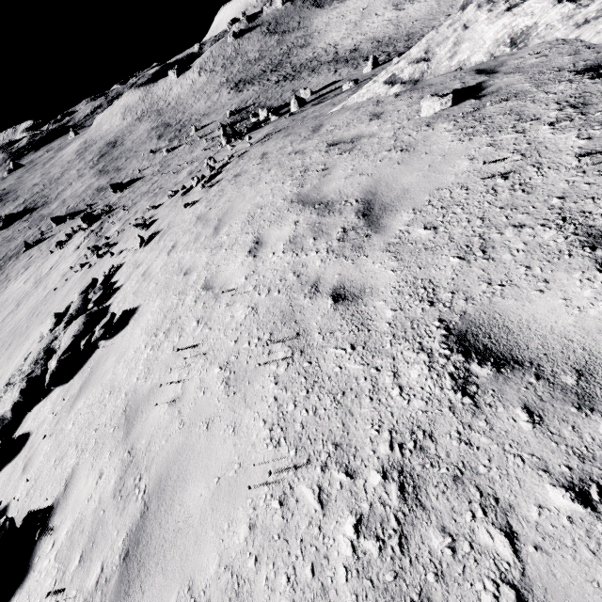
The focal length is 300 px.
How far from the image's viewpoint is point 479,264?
2449 millimetres

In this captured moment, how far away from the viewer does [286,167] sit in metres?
7.06

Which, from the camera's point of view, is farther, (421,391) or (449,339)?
(449,339)

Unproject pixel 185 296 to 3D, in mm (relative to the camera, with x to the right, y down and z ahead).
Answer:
(-2055, -75, 5367)

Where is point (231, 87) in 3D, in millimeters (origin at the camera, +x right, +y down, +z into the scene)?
(-15504, -47777, 67500)

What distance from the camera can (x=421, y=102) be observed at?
5008mm

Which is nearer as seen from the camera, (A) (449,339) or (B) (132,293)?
(A) (449,339)

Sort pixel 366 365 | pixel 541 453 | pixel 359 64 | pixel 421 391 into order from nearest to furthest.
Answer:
pixel 541 453
pixel 421 391
pixel 366 365
pixel 359 64

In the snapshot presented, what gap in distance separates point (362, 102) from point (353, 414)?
8.95m

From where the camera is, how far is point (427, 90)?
6.05 m

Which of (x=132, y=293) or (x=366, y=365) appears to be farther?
(x=132, y=293)

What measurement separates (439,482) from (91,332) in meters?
8.78

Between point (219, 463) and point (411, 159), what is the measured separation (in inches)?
170

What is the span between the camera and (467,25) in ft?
22.0

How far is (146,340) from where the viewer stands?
204 inches

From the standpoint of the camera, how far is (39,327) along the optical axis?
46.0 ft

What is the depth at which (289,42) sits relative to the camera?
2950 inches

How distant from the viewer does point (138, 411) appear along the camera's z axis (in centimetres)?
383

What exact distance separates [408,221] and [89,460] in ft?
15.9

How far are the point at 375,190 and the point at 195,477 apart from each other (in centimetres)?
389

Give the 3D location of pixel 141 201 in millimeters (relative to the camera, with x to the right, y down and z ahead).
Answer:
(-13325, -8294, 25156)

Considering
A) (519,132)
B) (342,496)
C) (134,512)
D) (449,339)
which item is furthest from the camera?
(519,132)

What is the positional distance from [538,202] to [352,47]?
6245cm
